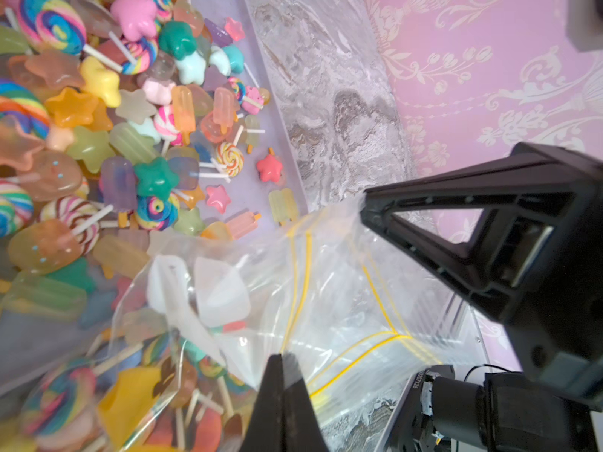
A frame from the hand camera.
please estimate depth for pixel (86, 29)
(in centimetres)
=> 12.6cm
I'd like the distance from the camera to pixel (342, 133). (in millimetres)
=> 349mm
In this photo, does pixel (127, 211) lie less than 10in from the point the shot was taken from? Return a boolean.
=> True
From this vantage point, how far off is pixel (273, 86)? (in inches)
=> 10.5in
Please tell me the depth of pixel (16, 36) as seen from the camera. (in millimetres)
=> 104mm
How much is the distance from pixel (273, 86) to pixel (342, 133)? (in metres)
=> 0.120m
